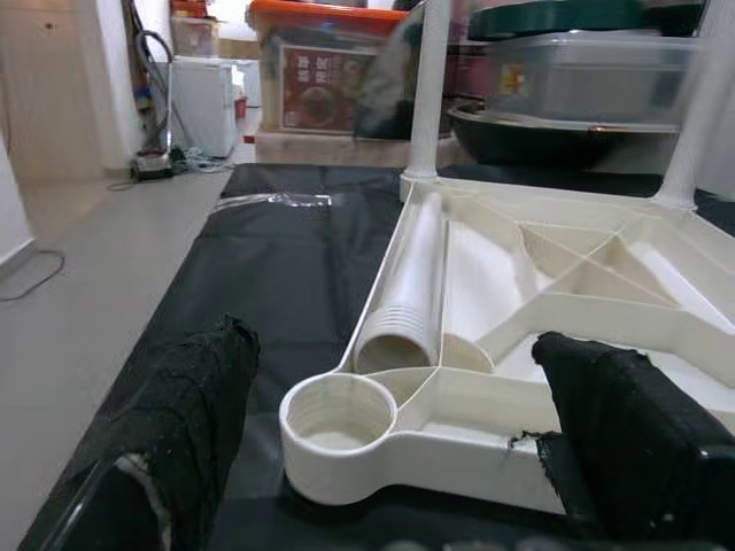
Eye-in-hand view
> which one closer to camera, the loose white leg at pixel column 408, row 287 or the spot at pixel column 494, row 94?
the loose white leg at pixel column 408, row 287
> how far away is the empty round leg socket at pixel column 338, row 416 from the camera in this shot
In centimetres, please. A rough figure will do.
approx. 23 centimetres
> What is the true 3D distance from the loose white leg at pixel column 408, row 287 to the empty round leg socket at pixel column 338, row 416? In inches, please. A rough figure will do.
approx. 5 inches
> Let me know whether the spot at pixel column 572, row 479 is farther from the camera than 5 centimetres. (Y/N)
Y
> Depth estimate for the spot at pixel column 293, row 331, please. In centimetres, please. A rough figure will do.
approx. 34 centimetres
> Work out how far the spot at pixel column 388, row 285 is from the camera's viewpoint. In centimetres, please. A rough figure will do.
approx. 34 centimetres
